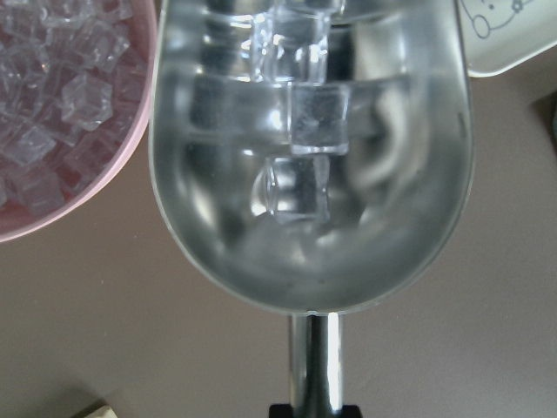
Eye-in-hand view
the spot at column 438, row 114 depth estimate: 15.8 cm
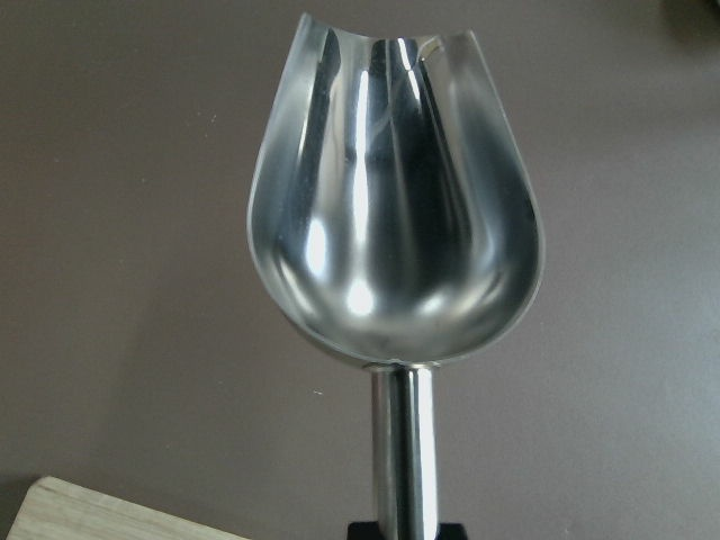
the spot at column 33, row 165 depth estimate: 30.5 cm
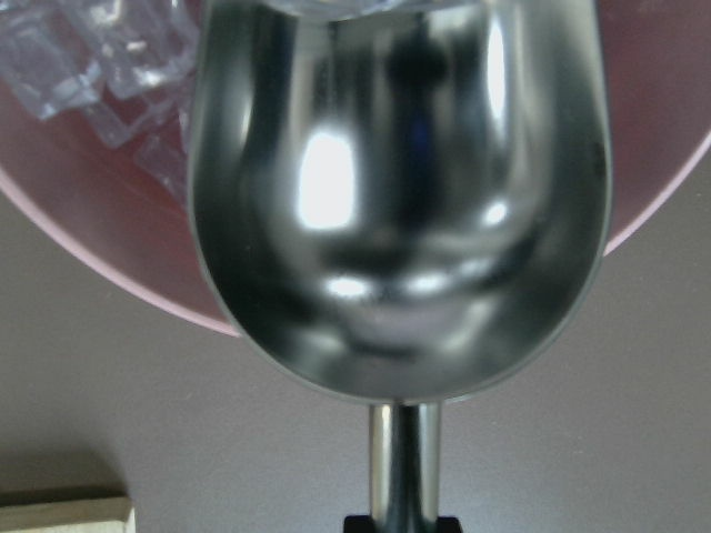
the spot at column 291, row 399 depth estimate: 23.7 cm
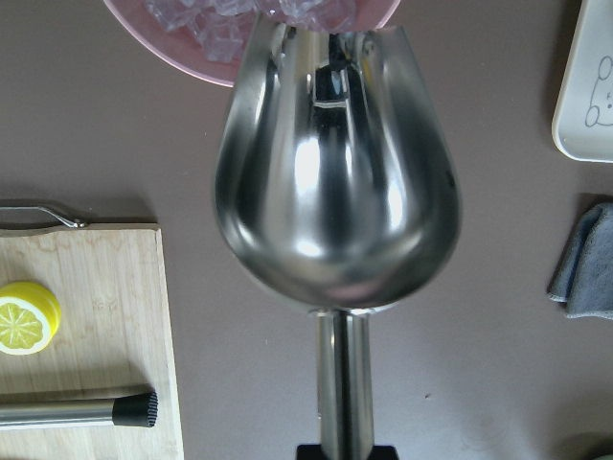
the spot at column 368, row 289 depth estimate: 12.4 cm
